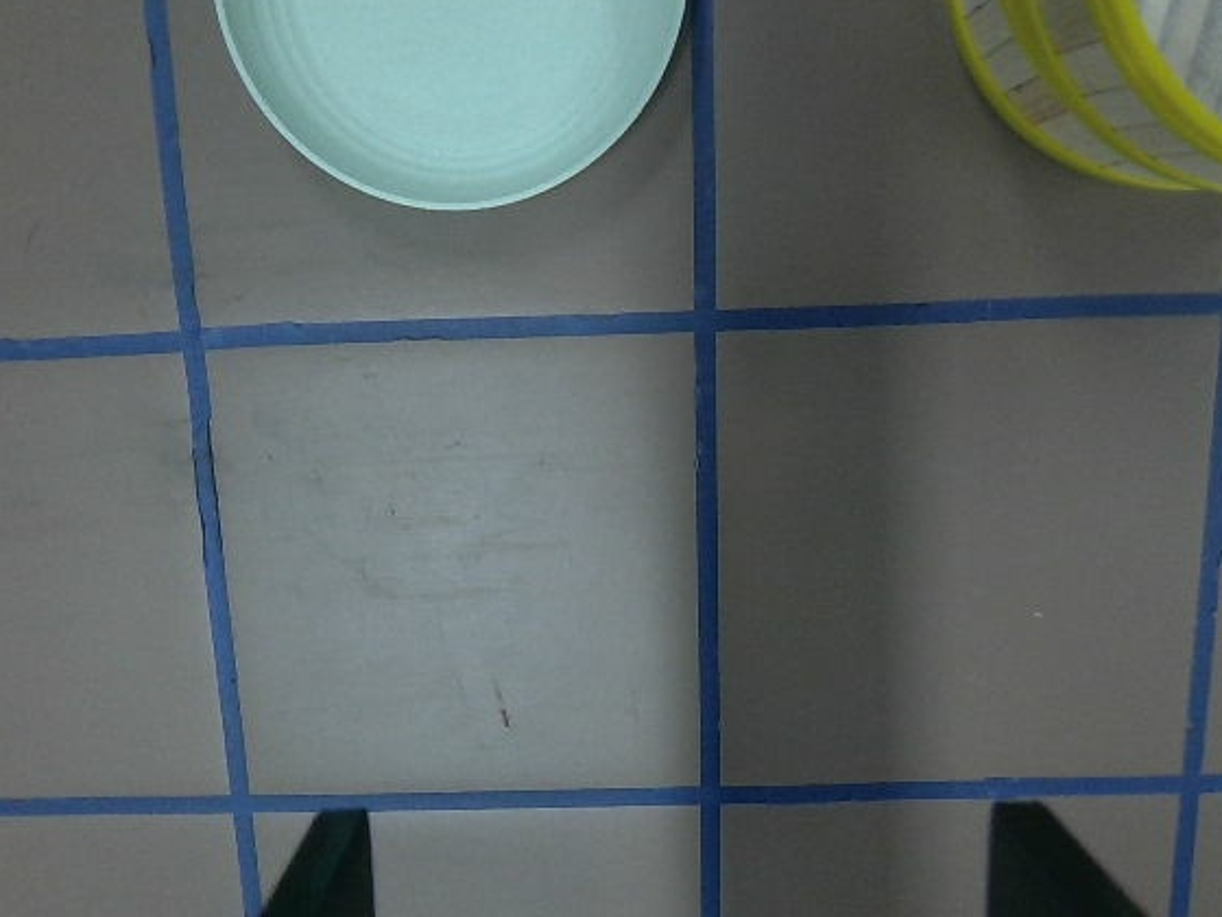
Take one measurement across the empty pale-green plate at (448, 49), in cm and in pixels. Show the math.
True size ~ 17.9 cm
Edge pixels: (241, 75), (662, 75)
Apparent size = 662 - 241 = 421 px
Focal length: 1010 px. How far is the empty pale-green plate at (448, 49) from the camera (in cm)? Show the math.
Distance = focal length * true size / apparent size = 1010 * 17.9 / 421 = 42.9 cm
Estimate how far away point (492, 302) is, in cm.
46.8
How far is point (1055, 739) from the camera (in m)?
0.50
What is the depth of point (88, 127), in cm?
45.8
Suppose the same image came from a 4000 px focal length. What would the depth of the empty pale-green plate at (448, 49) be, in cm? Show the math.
Distance = focal length * true size / apparent size = 4000 * 17.9 / 421 = 170.1 cm
